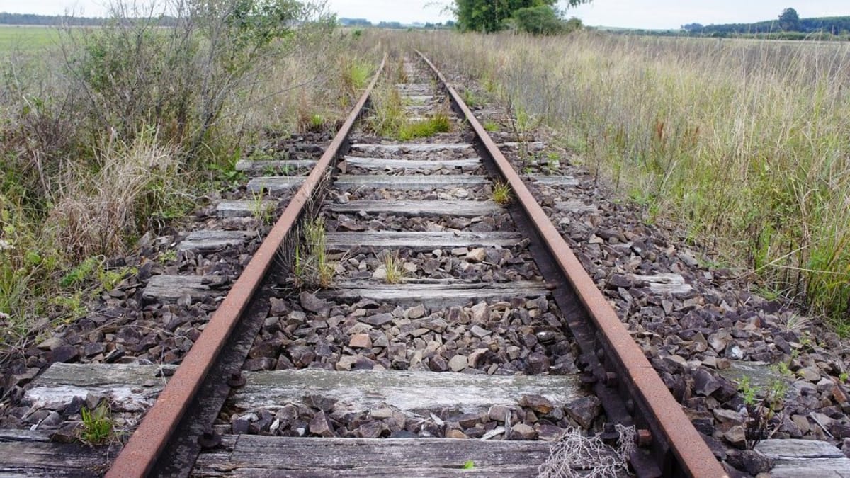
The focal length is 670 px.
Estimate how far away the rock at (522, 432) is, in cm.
213.5
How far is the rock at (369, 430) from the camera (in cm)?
212.5
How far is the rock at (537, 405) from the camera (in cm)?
227.3
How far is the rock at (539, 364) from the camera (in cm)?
260.4
